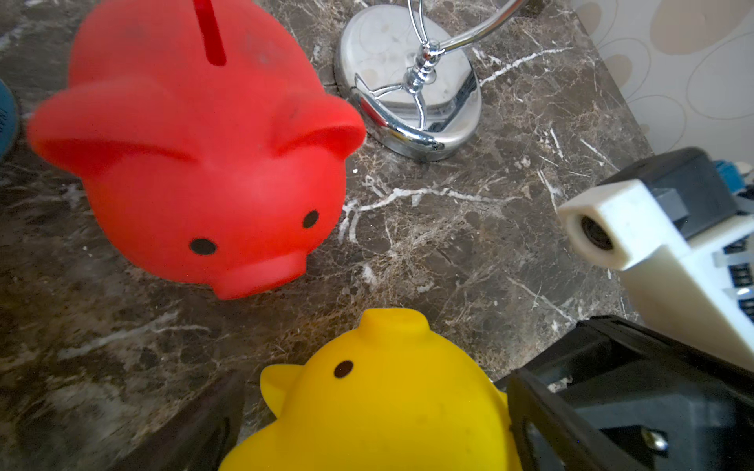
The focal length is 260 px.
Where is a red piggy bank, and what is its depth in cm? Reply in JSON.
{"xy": [205, 138], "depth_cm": 7.5}
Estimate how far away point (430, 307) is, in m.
0.20
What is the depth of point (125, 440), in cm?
12.3
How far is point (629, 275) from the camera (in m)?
0.13
